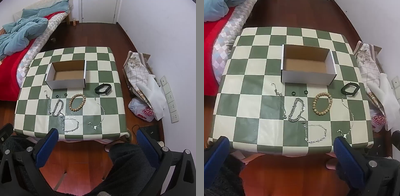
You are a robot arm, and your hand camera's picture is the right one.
distance camera pixel x=234, y=83
Give it in mm. Digits only. 407
Which is nearer to the camera, would you say: the open white cardboard box at x=308, y=78 or pixel x=305, y=12? open white cardboard box at x=308, y=78
Which of these is closer to the viewer: the green-and-cream checked table at x=251, y=108 or the black wristband at x=350, y=88? green-and-cream checked table
How far away does pixel x=248, y=133 sit from the point where this was shot (mm)? Digits only. 346
